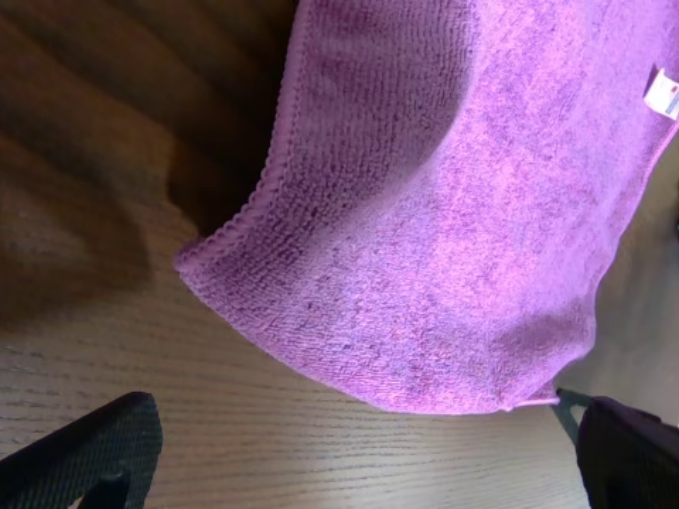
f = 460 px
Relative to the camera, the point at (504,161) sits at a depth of 8 inches.
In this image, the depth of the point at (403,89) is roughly 5 inches.
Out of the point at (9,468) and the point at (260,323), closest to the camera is the point at (9,468).
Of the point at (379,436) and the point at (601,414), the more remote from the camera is the point at (379,436).
